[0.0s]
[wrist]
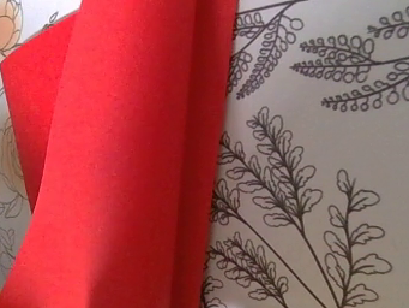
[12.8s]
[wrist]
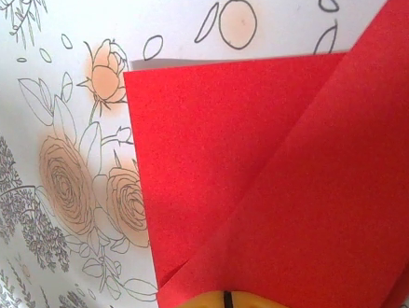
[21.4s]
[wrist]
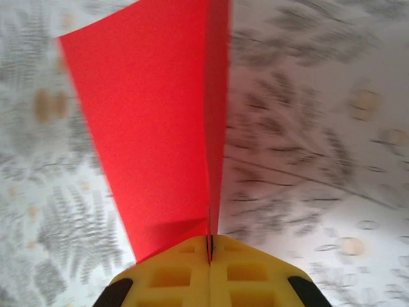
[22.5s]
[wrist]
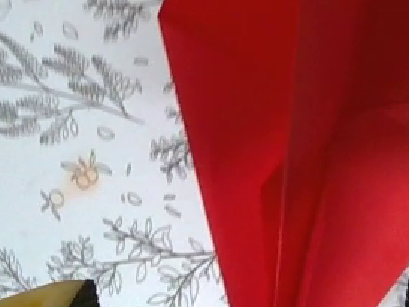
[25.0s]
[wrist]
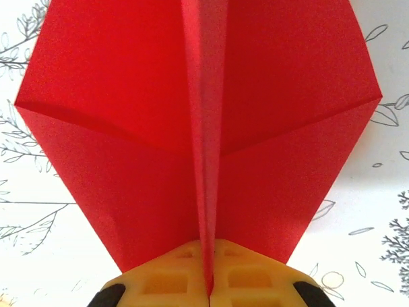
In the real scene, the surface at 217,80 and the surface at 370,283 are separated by 0.100 m, point to point.
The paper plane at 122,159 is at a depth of 0.086 m.
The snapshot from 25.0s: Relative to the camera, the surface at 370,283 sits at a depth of 0.104 m.
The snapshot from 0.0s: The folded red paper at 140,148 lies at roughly 0.082 m from the camera.
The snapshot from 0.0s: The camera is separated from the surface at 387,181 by 0.075 m.
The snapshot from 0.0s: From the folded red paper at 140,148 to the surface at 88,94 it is 0.014 m.
